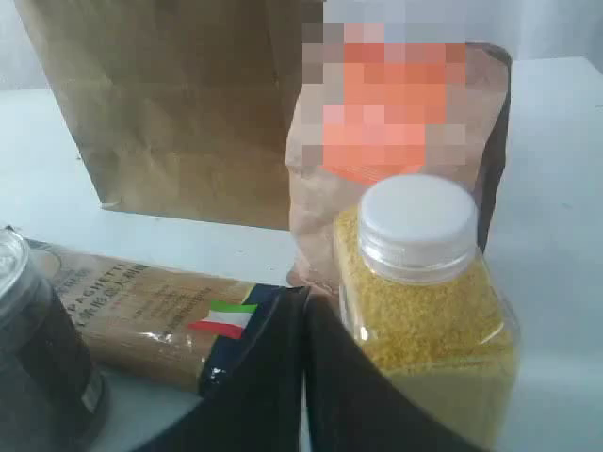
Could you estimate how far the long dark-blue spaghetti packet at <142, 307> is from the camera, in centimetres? 34.8 cm.
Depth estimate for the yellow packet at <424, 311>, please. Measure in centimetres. 16.0 cm.
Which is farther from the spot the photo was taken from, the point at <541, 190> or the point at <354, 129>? The point at <541, 190>.
